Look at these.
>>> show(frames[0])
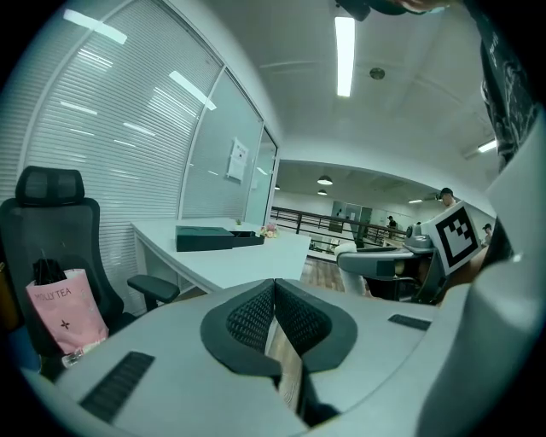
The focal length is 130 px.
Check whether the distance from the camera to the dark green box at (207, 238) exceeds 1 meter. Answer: No.
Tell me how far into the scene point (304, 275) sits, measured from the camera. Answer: The depth is 2.02 meters.
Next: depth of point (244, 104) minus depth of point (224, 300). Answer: Just about 1.31 meters.
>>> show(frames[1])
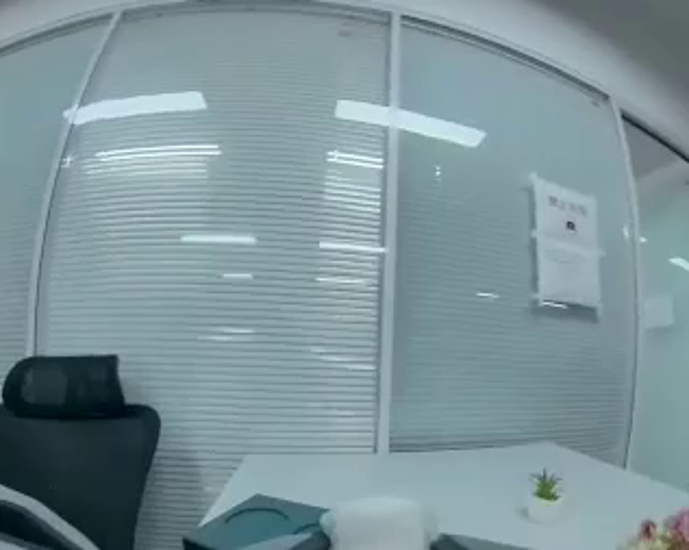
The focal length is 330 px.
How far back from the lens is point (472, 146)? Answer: It's about 1.18 meters away.
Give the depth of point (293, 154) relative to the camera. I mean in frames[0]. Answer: The depth is 2.93 meters.
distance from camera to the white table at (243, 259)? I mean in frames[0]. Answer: Its depth is about 0.52 meters.
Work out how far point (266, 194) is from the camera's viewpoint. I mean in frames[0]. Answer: Somewhere near 2.88 meters.
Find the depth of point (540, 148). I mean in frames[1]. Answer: Roughly 1.23 meters from the viewpoint.
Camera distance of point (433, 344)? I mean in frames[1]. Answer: 0.98 meters from the camera.
